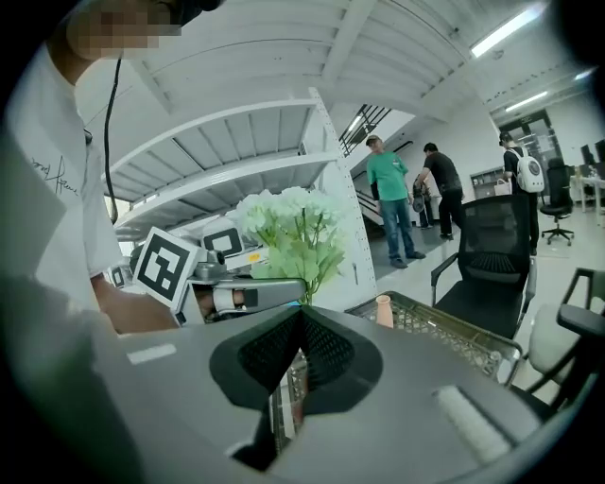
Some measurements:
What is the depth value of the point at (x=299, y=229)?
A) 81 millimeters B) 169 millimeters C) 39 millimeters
B
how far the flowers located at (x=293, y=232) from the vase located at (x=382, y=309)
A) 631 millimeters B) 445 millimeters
B
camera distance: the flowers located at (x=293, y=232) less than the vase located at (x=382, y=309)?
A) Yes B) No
A
